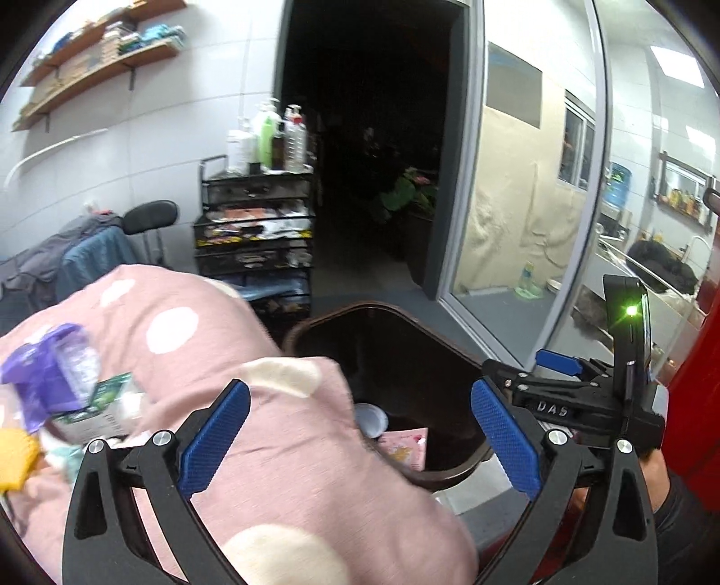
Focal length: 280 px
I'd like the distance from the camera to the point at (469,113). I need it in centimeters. 116cm
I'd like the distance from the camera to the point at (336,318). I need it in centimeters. 43cm
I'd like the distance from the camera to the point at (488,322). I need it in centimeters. 151cm
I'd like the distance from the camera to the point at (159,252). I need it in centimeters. 105cm
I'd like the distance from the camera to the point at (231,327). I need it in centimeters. 29cm
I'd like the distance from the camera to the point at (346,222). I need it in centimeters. 334cm
